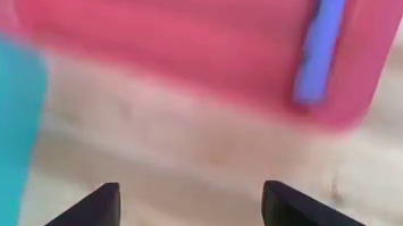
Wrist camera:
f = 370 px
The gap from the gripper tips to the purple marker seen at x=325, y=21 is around 15.9 centimeters.
